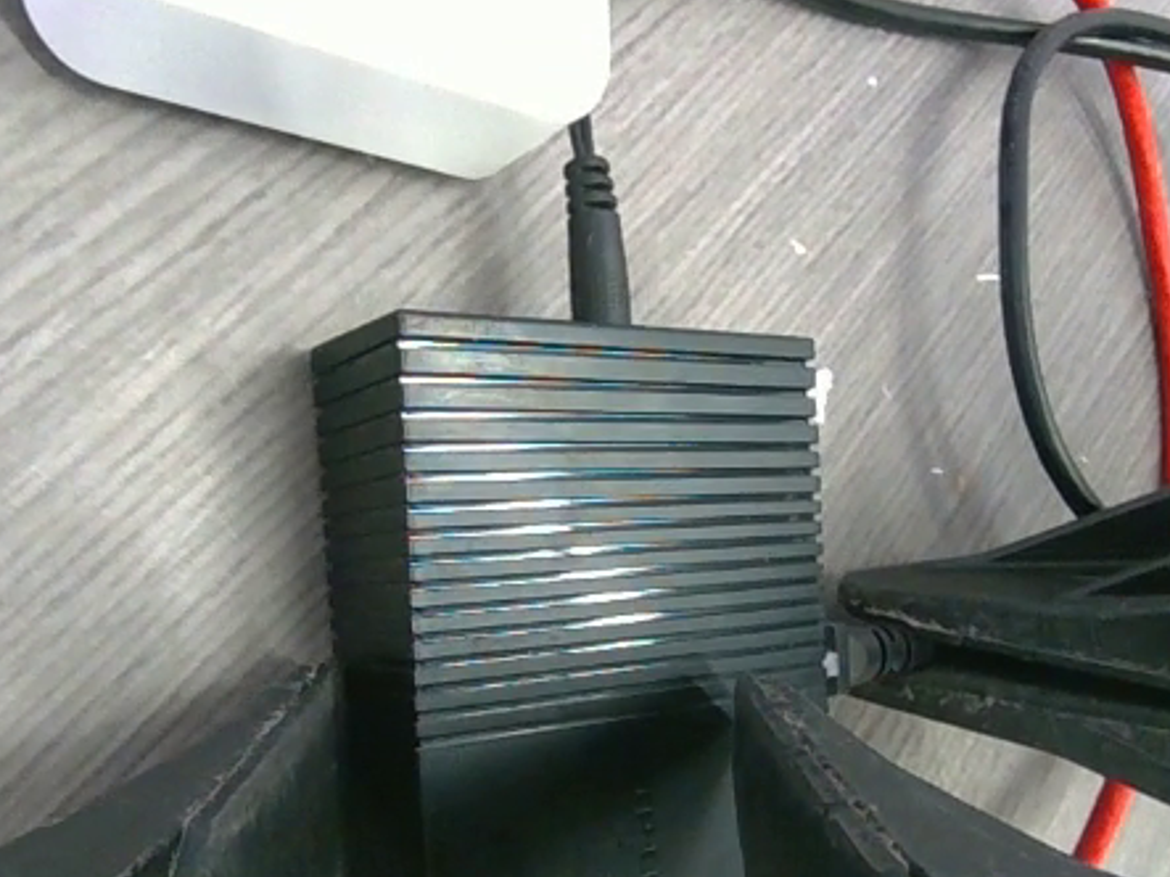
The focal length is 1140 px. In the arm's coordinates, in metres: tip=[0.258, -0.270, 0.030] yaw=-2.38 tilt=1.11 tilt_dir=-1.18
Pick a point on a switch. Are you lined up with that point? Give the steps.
Switch: at (577, 553)
Spot straight below the gripper: (540, 696)
Offset right in the image ≈ -0.003 m
Offset up in the image ≈ 0.018 m
Image right, in the arm's axes = (cos(yaw), sin(yaw)) = (cos(-2.38), sin(-2.38)) = (-0.724, -0.690)
Image up, in the arm's axes = (-sin(yaw), cos(yaw)) = (0.690, -0.724)
Move = offset right × image right + offset up × image up = -0.003 × (-0.724, -0.690) + 0.018 × (0.690, -0.724) = (0.015, -0.011) m
New position = tip + move = (0.258, -0.270) + (0.015, -0.011) = (0.273, -0.281) m
Distance to move = √(0.015² + (-0.011)²) = 0.019 m
Lined up (within 0.02 m)? 0.019 < 0.02, so yes
